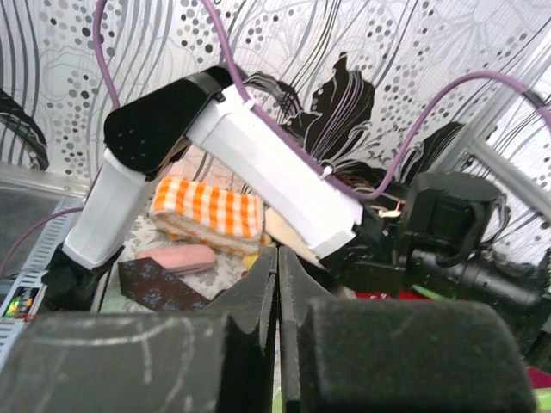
The estimated depth of point 399,181 from the camera is 93.7 centimetres.
Point 371,61 is more remote from the camera than point 87,354 by 66.9 centimetres.
The camera is separated from point 155,75 by 66.0 centimetres.
Between point 475,258 and point 134,21, the one more in the foreground is point 475,258.
The range from the camera to point 77,89 is 65.2 centimetres.
